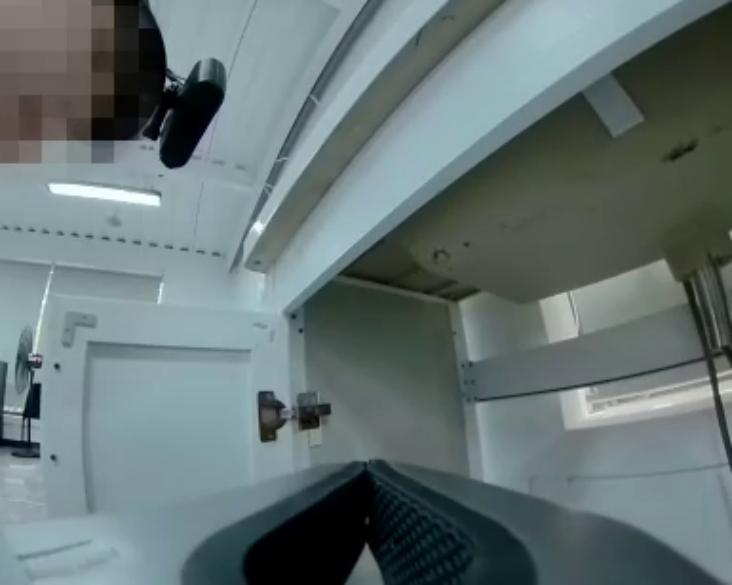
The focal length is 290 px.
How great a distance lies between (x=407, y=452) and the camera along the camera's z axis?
447mm

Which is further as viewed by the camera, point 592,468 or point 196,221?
point 196,221

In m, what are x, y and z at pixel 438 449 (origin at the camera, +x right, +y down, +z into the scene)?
(0.138, 0.297, 0.490)

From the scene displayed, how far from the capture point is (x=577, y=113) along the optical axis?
145mm

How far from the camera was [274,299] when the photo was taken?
402 millimetres

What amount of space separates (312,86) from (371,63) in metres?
2.172

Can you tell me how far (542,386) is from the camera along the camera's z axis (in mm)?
465

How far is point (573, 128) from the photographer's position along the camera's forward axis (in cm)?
15.2

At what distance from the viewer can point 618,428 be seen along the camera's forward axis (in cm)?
36.4

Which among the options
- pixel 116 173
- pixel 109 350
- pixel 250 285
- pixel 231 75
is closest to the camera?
pixel 109 350

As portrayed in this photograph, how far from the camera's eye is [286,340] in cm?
36.4

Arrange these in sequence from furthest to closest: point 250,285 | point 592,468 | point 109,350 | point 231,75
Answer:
1. point 250,285
2. point 231,75
3. point 592,468
4. point 109,350

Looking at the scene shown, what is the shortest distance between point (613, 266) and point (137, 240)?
15.589 ft

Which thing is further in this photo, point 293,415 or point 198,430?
point 293,415

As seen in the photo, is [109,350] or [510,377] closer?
[109,350]

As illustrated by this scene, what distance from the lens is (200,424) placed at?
0.919ft

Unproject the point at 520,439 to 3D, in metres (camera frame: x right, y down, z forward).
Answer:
(0.321, 0.302, 0.507)

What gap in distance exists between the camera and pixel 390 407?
0.461m

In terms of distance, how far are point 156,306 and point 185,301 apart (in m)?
4.137

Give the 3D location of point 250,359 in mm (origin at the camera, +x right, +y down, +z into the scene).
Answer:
(-144, 82, 335)

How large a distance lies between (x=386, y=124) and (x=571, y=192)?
6.24 inches

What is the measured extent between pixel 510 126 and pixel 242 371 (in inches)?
13.82

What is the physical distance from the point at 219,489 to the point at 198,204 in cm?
358.1
